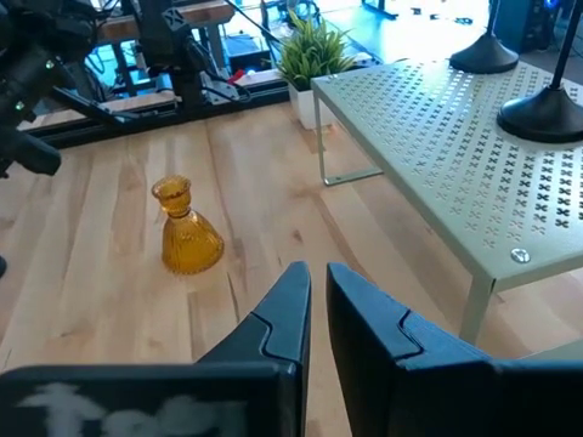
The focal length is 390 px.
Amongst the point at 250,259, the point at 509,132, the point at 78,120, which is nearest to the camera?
the point at 509,132

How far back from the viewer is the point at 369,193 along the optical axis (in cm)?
49.9

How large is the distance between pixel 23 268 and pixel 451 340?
513 millimetres

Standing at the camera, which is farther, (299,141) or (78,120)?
(78,120)

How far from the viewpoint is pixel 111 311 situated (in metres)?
0.389

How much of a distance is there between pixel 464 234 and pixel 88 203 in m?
0.496

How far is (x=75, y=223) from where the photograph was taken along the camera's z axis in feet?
1.668

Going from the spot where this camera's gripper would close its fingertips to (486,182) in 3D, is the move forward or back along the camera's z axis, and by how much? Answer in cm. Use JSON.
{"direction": "forward", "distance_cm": 15.7}

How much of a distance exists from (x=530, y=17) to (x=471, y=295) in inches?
143.72

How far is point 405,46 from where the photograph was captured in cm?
353.9

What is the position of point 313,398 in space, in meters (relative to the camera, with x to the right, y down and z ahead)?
(0.017, 0.139, 0.304)

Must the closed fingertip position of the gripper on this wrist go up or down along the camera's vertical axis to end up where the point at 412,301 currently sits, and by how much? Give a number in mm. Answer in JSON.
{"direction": "down", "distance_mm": 59}

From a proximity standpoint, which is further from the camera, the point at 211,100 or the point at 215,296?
the point at 211,100

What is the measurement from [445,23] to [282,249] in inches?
170.70

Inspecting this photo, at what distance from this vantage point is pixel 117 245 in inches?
18.32

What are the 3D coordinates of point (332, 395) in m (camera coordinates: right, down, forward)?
(0.031, 0.136, 0.305)

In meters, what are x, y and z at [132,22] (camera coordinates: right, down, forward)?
(-0.621, -0.769, 1.526)

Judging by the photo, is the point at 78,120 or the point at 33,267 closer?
the point at 33,267

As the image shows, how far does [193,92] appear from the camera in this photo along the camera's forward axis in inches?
27.62

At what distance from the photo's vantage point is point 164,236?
418mm

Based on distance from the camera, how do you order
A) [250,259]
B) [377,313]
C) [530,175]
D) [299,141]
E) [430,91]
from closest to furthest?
[377,313] < [530,175] < [430,91] < [250,259] < [299,141]

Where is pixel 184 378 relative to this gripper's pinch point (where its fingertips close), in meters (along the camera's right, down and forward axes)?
(-0.019, -0.004, -0.075)

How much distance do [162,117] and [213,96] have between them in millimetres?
102

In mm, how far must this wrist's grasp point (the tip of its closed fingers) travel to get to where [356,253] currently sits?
317

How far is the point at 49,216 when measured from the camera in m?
0.527

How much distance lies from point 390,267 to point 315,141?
0.282m

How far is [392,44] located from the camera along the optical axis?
11.863 feet
